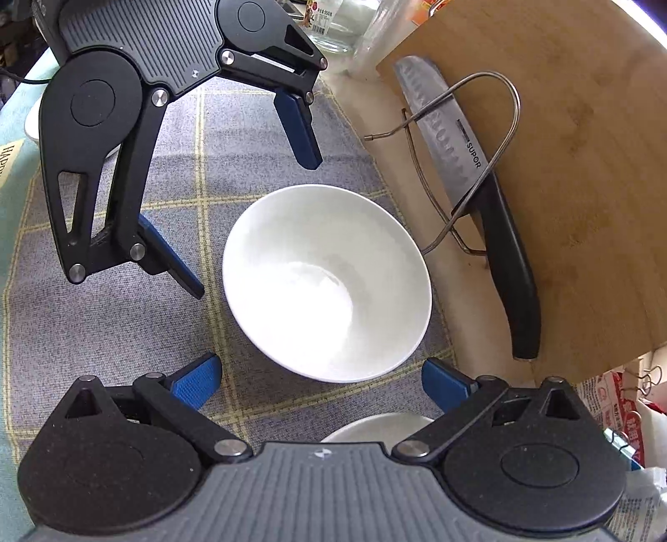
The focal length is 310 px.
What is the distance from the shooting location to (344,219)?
0.191 metres

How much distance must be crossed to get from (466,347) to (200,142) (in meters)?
0.280

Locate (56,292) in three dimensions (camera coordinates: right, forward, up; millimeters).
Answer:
(-173, 146, -4)

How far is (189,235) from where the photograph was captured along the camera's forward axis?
0.195 meters

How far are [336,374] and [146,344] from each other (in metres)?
0.111

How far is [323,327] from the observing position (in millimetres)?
190

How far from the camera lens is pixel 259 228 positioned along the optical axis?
162 millimetres

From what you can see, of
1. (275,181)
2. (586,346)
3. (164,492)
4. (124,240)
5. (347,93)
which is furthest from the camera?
(347,93)

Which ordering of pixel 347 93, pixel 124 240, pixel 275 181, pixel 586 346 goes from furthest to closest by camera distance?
pixel 347 93 → pixel 275 181 → pixel 586 346 → pixel 124 240

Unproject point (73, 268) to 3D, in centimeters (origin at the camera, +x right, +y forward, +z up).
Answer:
(-9.2, 8.7, 0.7)

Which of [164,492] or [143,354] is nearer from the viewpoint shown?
[164,492]

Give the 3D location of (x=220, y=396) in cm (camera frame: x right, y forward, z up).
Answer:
(-5.8, 16.1, -6.2)

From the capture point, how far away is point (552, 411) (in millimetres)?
68

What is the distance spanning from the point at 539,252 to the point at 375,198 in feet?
0.480

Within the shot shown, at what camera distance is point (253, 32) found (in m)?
0.111

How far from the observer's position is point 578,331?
0.154 meters

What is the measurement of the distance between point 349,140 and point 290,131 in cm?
13.8

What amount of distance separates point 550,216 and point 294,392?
0.207 m

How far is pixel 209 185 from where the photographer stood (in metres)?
0.214

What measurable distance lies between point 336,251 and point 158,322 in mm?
122

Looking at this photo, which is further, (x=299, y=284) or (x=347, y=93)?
(x=347, y=93)

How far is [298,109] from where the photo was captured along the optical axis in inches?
6.09

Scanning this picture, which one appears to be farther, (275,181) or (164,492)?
(275,181)
